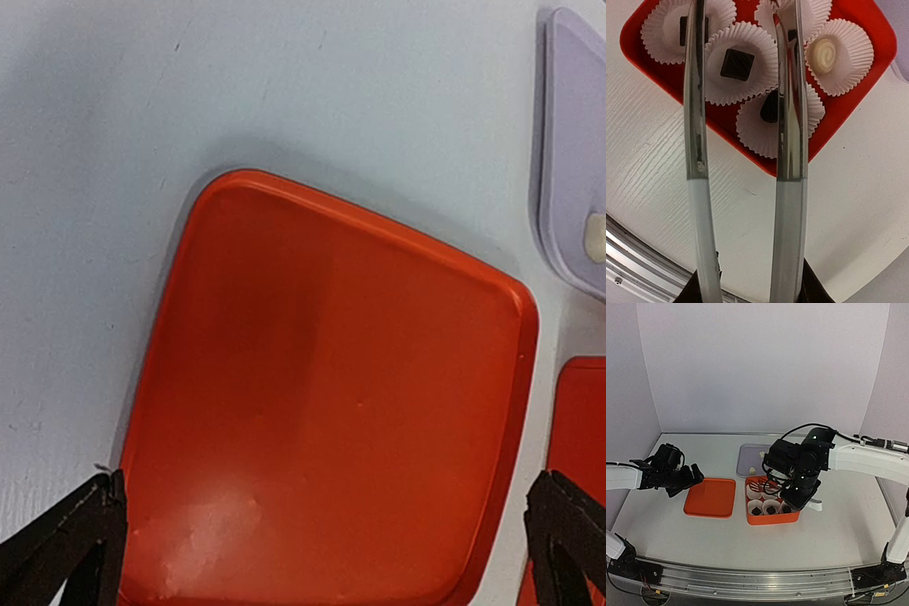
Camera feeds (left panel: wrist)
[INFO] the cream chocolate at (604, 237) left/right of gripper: Right
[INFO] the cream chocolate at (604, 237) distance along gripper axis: 19.0 cm
